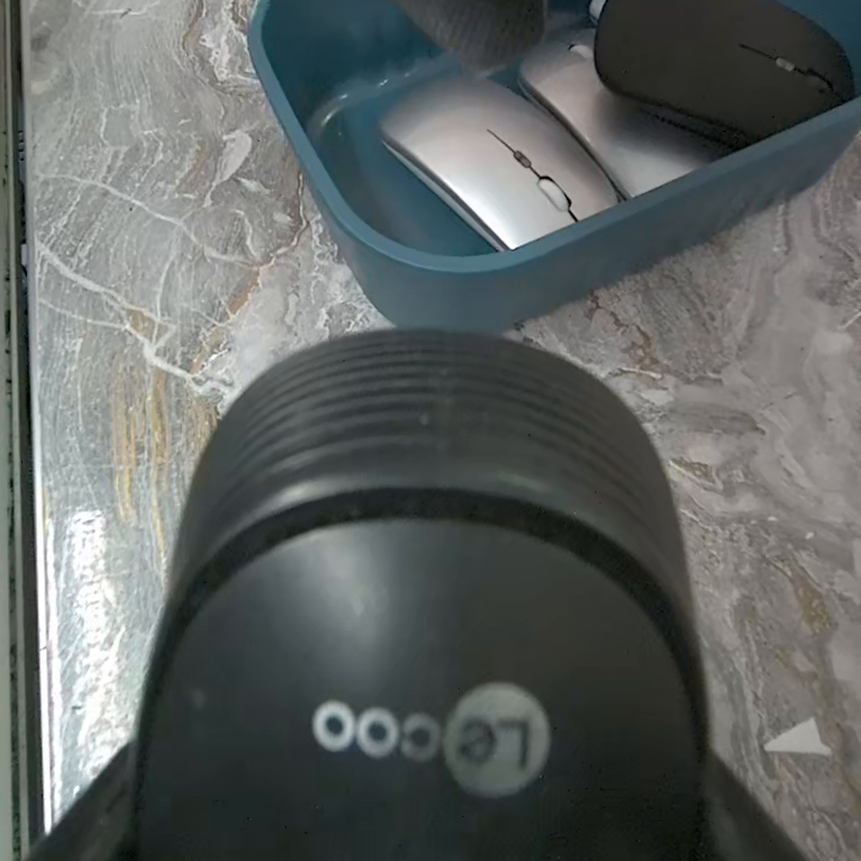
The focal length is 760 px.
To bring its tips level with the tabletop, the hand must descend 146mm.
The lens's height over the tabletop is 253mm.
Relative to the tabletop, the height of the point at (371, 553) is 187mm.
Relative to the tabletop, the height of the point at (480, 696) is 181mm.
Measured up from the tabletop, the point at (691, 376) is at 0mm.
